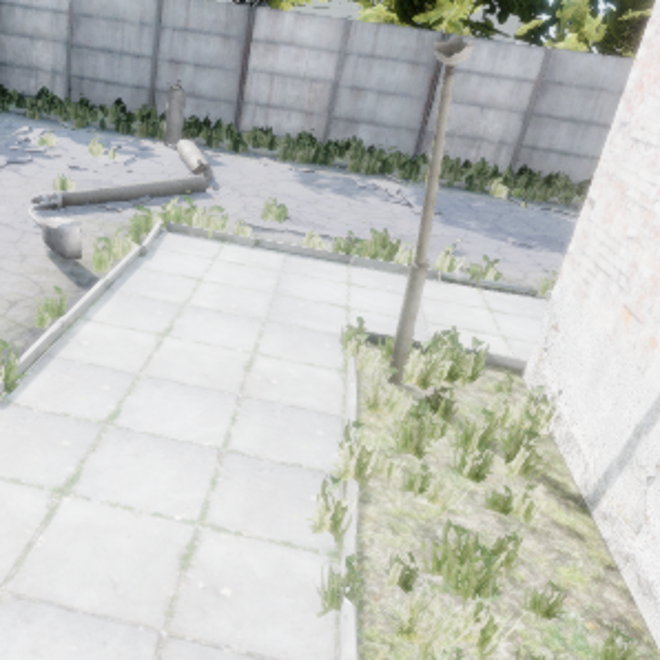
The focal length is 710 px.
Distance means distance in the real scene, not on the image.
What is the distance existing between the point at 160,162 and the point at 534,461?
484 inches

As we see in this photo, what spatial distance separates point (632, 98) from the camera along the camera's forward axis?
7185 millimetres

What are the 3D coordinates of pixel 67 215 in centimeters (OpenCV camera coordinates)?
(-433, -187, 1104)

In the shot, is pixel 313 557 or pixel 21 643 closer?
pixel 21 643

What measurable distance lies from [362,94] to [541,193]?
21.6 ft

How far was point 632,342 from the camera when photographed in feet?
20.1

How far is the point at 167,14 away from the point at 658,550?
21278mm

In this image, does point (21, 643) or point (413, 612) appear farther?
point (413, 612)

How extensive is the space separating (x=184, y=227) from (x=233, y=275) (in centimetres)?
193

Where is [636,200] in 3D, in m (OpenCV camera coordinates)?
(2.52, -1.10, 6.62)

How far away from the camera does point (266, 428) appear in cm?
627

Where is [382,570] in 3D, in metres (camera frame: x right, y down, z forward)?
(0.31, 1.63, 4.91)

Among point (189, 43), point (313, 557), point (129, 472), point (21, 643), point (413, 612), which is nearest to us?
point (21, 643)

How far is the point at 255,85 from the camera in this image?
22529 millimetres

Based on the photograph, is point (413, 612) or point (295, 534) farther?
point (295, 534)

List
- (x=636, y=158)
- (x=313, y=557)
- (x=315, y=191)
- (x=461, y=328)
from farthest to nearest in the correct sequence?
1. (x=315, y=191)
2. (x=461, y=328)
3. (x=636, y=158)
4. (x=313, y=557)

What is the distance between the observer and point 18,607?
3.82 m

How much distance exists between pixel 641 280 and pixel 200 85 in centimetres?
1911

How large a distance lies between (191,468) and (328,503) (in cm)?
117

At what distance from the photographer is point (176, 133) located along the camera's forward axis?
1847cm

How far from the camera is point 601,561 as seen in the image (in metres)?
5.61

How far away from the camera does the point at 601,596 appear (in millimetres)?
5221

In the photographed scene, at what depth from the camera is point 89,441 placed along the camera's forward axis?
215 inches
